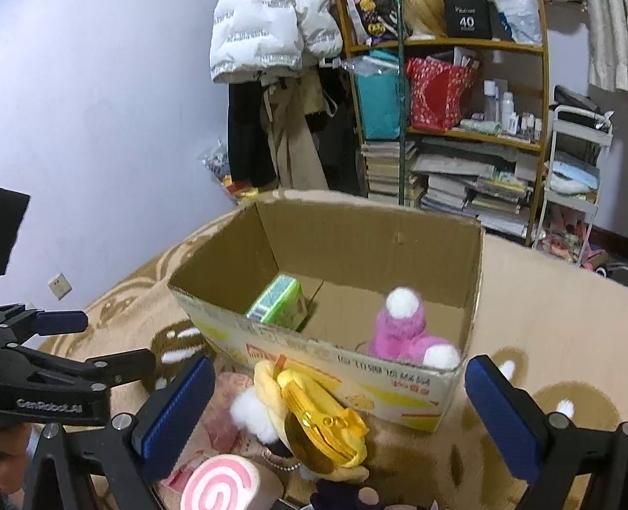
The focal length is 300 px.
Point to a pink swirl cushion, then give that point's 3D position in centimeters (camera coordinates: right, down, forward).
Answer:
[218, 500], at (-7.1, 16.6, 14.7)

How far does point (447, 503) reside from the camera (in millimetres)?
147

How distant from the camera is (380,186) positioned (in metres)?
1.147

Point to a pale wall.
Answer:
[99,95]

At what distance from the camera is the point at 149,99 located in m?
0.984

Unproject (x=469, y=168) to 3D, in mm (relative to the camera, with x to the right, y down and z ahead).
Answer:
(537, -312, 917)

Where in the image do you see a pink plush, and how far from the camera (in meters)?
[404,332], 0.172 meters

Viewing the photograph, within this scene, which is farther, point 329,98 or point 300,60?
point 329,98

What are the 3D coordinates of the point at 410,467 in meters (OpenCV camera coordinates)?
(0.072, 0.166, 0.181)

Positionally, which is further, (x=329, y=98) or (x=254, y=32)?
(x=329, y=98)

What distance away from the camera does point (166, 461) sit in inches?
2.43

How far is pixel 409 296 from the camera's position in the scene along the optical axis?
0.557ft

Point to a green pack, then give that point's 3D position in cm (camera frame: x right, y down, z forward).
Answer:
[281, 308], at (-3.1, 5.0, 27.6)

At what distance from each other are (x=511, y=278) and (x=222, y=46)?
0.973 meters

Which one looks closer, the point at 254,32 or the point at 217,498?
the point at 217,498

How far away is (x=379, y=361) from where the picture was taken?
0.154 m

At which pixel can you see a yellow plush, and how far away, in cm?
[312, 415], 16.1 cm

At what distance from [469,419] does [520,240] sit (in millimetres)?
943

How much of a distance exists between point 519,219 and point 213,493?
1112 millimetres

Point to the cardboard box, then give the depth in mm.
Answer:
(341, 371), 184 mm

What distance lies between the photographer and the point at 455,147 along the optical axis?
0.926 m

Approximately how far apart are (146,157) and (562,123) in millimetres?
1480

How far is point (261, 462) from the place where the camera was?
0.684 feet
